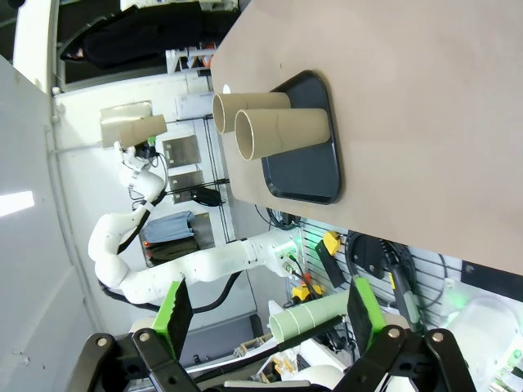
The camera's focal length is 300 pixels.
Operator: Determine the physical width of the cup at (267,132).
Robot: 72 mm
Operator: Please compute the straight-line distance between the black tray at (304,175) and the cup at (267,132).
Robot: 214 mm
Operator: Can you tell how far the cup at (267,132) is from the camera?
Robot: 457 mm
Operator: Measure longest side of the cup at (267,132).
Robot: 166 mm
